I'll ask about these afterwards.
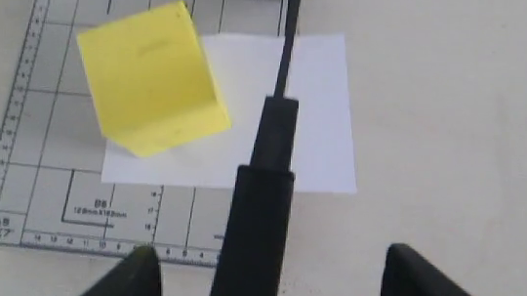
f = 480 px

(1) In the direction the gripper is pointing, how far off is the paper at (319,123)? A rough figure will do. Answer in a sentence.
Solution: The remaining forward travel before the fingers are even with the paper at (319,123) is 0.22 m.
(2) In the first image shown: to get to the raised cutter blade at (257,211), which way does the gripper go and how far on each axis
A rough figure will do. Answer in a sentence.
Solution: In gripper coordinates, the offset from the fingertips to the raised cutter blade at (257,211) is 0.00 m left, 0.01 m up and 0.02 m forward.
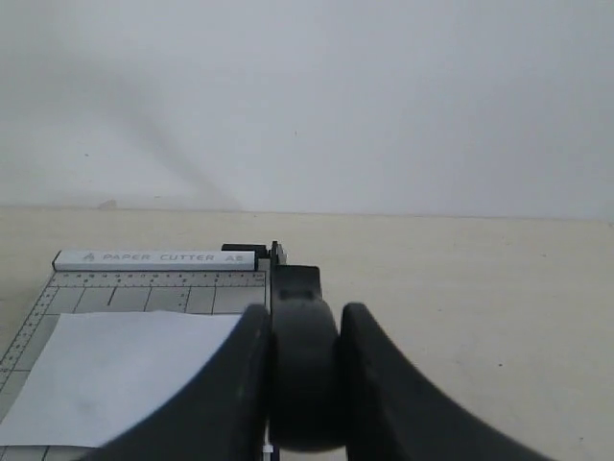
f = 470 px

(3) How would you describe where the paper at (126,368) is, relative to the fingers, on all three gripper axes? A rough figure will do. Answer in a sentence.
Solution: Using the gripper's own axes, the move from the fingertips to the paper at (126,368) is 0.11 m left, 0.13 m down and 0.15 m forward.
